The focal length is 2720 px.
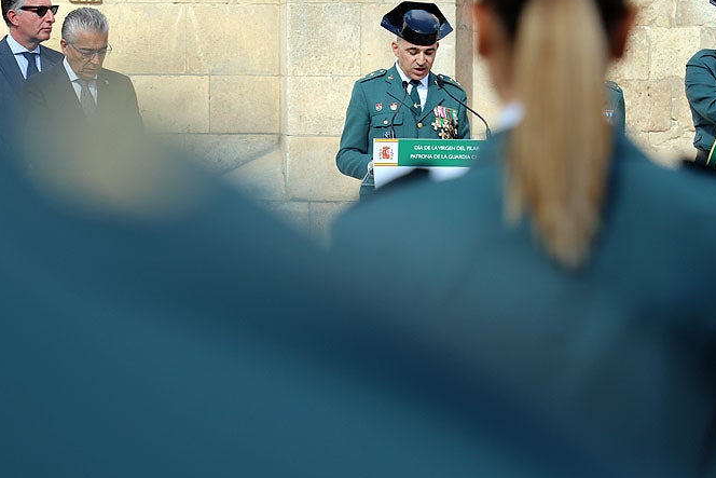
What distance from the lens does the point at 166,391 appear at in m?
1.14

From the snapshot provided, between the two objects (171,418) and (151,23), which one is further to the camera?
(151,23)

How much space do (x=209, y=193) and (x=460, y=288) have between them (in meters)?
1.41

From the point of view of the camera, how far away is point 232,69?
18.1m

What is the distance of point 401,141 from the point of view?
9.82 metres

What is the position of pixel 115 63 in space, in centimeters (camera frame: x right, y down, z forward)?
(-162, -118, 1823)

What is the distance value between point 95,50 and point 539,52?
27.1 feet

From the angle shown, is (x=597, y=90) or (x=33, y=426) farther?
(x=597, y=90)

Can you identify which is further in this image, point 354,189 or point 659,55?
point 659,55

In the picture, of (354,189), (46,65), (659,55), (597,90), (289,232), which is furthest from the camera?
(659,55)

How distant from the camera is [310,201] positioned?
7.06ft

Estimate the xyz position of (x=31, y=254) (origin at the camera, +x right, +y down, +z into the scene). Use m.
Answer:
(-0.14, 0.01, 1.15)

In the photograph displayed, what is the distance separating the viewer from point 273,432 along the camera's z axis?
1148 mm

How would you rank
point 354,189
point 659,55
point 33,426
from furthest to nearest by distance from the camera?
point 659,55 → point 354,189 → point 33,426

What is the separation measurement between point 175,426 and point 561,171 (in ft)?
5.42

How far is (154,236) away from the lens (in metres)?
1.21

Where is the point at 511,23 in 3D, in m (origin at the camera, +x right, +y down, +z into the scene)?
(0.16, -0.23, 2.88)

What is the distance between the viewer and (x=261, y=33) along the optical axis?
60.1 feet

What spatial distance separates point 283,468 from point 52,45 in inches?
663

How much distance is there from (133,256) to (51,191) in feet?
0.15

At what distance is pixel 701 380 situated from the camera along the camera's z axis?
9.69 ft

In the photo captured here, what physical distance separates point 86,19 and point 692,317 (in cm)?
830

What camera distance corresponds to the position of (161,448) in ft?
3.68
